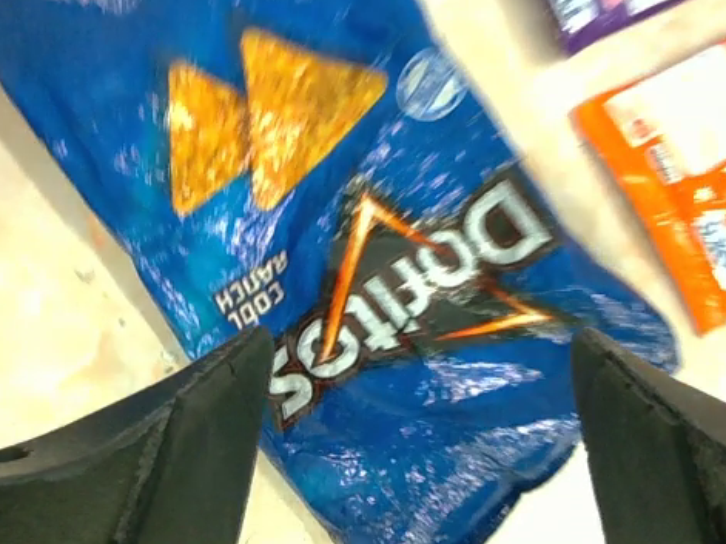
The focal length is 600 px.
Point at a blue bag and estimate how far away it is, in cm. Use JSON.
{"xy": [421, 290], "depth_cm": 24.7}
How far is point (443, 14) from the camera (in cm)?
30.6
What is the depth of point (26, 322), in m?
0.233
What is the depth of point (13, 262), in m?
0.235
